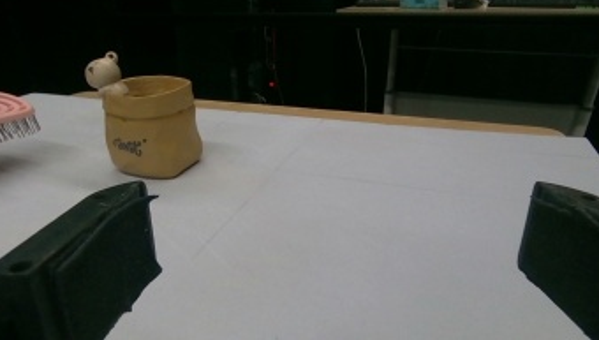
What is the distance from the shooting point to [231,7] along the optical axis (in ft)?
6.319

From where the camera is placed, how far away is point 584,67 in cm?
145.1

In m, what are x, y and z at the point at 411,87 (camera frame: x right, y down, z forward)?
(0.506, -0.373, 1.738)

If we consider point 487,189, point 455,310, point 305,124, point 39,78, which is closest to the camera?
point 455,310

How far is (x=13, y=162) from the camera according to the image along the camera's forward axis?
15.34 inches

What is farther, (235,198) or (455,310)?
(235,198)

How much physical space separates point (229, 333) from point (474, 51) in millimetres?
1698

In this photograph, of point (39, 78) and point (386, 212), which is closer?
point (386, 212)

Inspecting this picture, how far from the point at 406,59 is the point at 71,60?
1.351m

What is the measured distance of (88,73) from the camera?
1.046 feet

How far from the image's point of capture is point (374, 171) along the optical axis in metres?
0.345

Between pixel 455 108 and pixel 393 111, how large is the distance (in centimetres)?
26.8

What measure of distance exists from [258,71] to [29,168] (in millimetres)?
1843

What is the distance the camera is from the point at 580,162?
34.5cm

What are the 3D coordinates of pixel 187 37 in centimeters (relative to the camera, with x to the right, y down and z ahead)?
(-44.7, -52.9, 155.7)

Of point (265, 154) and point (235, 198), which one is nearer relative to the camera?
point (235, 198)

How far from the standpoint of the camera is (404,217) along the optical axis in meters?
0.278

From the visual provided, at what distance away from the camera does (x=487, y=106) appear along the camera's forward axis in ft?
5.395

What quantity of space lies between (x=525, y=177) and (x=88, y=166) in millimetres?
404

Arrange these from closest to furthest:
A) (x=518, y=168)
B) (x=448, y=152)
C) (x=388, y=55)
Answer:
(x=518, y=168), (x=448, y=152), (x=388, y=55)

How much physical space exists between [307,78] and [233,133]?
5.139 feet

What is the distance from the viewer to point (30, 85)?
1346 mm

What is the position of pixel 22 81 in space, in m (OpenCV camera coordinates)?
(-0.945, -0.299, 1.318)
